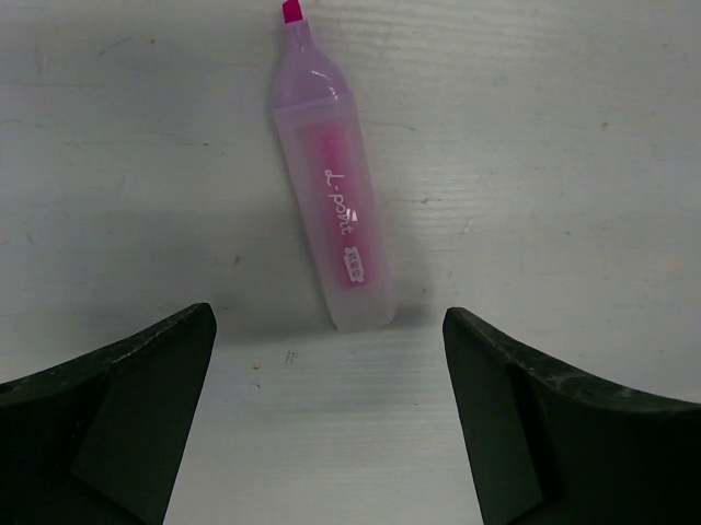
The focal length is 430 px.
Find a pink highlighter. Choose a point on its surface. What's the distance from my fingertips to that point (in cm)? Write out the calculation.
Where the fingertips would meet: pixel (326, 315), depth ≈ 14.9 cm
Pink highlighter: pixel (318, 123), depth ≈ 12.1 cm
Ahead = object depth − fingertip depth = 12.1 − 14.9 = -2.8 cm
Right of the fingertips ≈ -0.1 cm
Down from the fingertips ≈ -5.7 cm
Total distance = √(ahead² + right² + down²) = √((-2.8)² + (-0.1)² + (-5.7)²) = 6.4 cm
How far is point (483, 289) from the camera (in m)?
0.164
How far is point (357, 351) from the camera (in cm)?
17.0
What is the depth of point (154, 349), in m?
0.105
